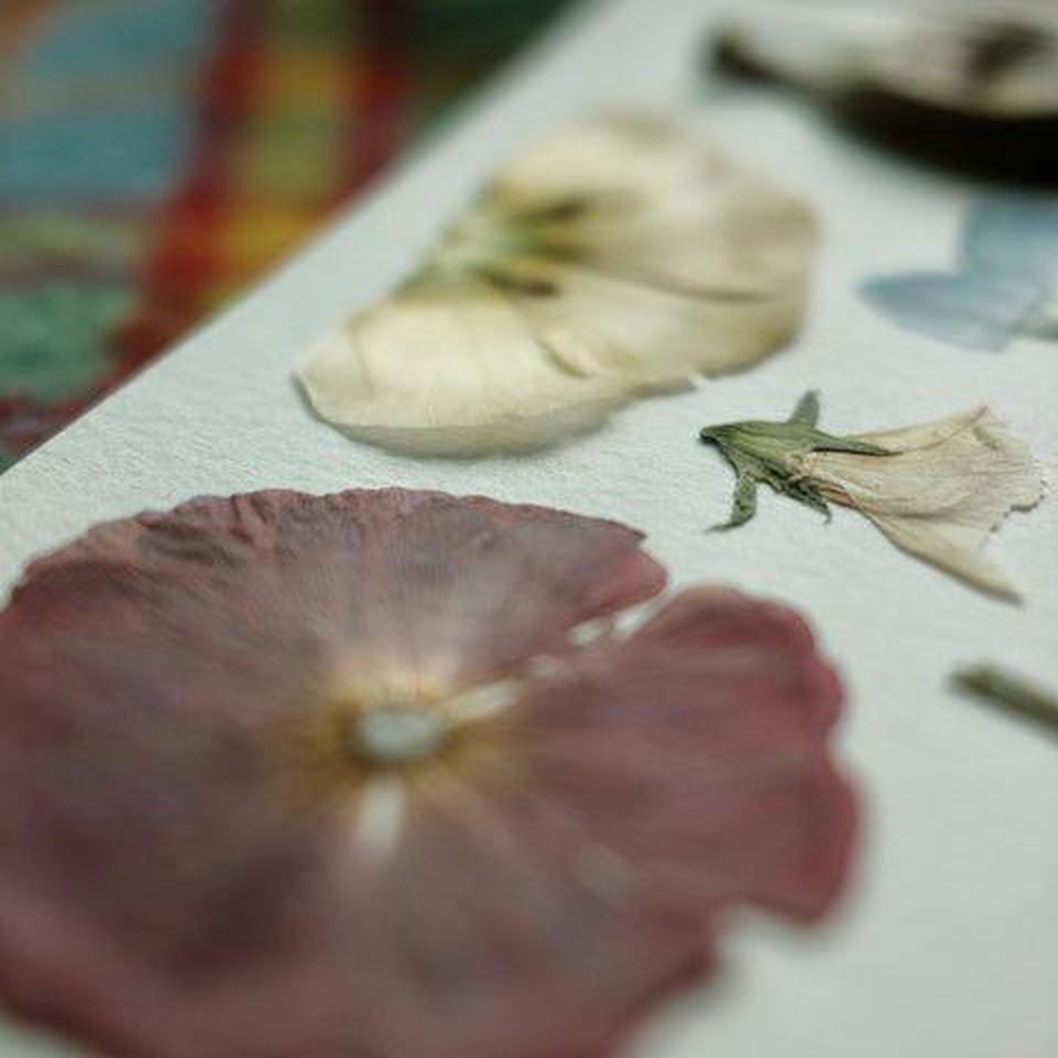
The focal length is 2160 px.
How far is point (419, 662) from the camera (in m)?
0.103
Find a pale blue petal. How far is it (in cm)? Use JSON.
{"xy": [957, 305], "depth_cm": 13.3}
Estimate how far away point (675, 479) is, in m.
0.117
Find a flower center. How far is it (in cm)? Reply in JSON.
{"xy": [397, 732], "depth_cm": 10.0}
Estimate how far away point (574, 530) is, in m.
0.111
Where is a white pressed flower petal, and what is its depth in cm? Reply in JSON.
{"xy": [448, 375], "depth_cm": 12.4}
